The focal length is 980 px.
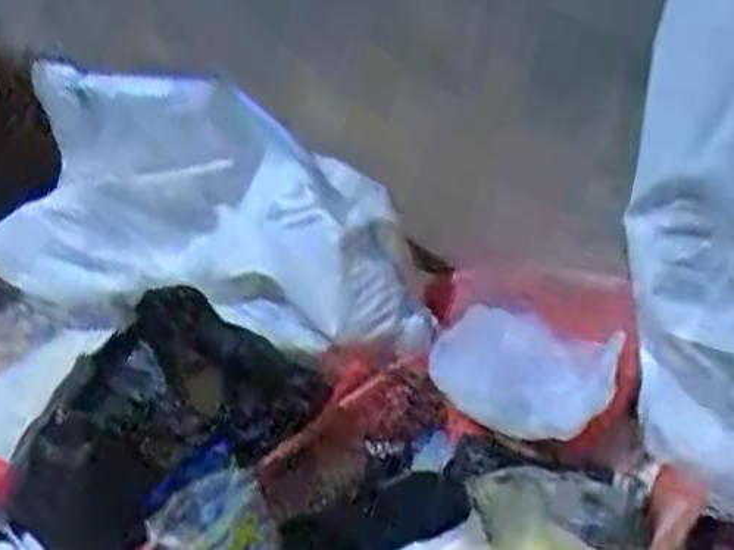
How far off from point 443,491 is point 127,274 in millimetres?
560

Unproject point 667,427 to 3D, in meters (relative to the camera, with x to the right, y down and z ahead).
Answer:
(0.281, 0.142, 0.922)

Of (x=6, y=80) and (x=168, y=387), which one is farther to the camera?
(x=6, y=80)

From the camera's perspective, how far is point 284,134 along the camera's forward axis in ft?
3.901

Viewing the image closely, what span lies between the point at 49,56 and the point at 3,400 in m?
0.592

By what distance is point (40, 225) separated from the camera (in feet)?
4.316

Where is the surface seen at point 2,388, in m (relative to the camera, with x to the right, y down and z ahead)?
(-0.593, 0.185, 1.598)

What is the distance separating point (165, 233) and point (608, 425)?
0.625 meters

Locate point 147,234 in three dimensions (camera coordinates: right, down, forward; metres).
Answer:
(-0.284, -0.052, 1.276)

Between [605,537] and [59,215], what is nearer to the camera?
[605,537]

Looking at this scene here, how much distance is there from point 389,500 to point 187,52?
657mm

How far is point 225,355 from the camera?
1.006m

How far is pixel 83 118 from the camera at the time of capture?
131.3 cm

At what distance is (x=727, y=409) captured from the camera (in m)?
0.835

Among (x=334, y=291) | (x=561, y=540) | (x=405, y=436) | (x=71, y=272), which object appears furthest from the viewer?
(x=71, y=272)

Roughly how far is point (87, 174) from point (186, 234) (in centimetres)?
17.2

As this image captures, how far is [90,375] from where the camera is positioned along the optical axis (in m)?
1.046

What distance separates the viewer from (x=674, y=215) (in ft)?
2.530

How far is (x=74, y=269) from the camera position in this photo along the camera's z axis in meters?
1.299

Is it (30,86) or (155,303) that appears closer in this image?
(155,303)

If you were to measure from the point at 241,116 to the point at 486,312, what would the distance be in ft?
1.356

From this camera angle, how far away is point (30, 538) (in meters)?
0.965

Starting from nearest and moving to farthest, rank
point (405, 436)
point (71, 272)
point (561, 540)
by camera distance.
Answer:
1. point (561, 540)
2. point (405, 436)
3. point (71, 272)
